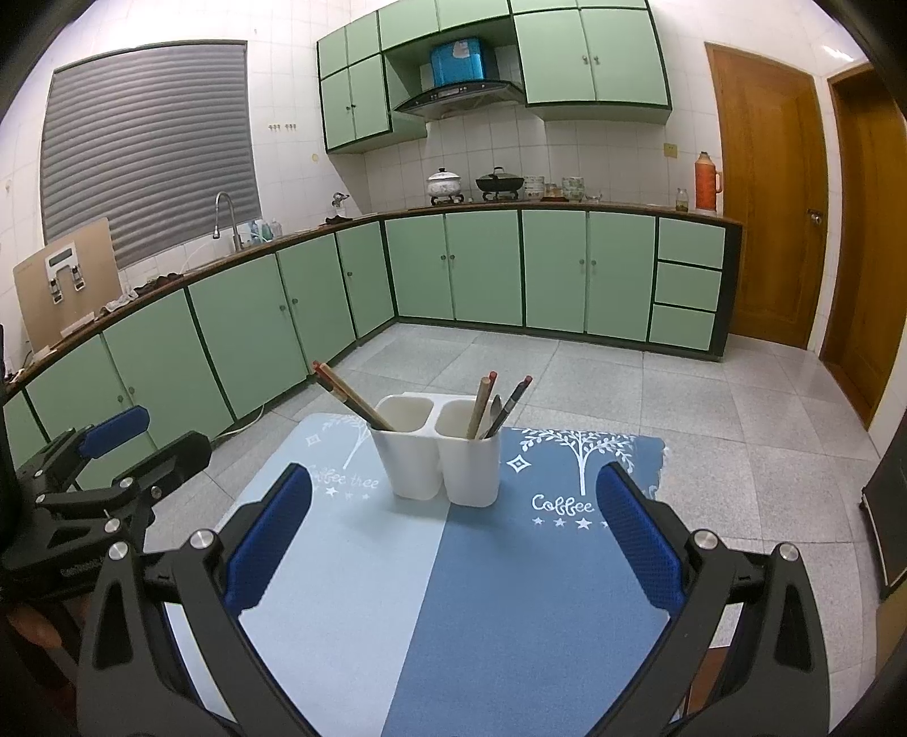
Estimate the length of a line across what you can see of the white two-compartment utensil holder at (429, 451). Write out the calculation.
Physical size ~ 14.0 cm
Opposite edges: (376, 445), (499, 453)
Size in pixels = sqrt((499 - 376)**2 + (453 - 445)**2) = 123 px
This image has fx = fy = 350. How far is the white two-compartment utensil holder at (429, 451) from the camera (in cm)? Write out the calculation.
Distance from the camera = focal length * physical size / size in pixels = 350 * 14.0 / 123 = 39.8 cm
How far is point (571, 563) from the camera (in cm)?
32.4
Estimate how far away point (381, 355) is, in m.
2.008
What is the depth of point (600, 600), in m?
0.277
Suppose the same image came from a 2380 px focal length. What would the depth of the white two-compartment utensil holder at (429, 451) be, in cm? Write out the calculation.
Distance from the camera = focal length * physical size / size in pixels = 2380 * 14.0 / 123 = 270.9 cm
